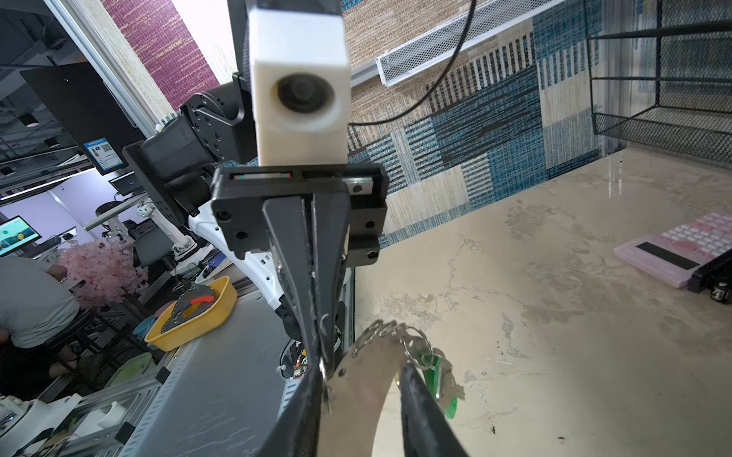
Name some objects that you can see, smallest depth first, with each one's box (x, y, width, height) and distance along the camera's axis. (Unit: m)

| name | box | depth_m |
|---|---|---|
| black plastic part | [261, 196, 59, 165] | 0.129 |
| black plastic part | [212, 164, 176, 103] | 0.131 |
| black plastic part | [311, 181, 40, 195] | 0.133 |
| black plastic part | [180, 72, 77, 91] | 0.220 |
| black plastic part | [114, 422, 21, 22] | 0.540 |
| yellow plastic basin | [144, 276, 93, 76] | 0.719 |

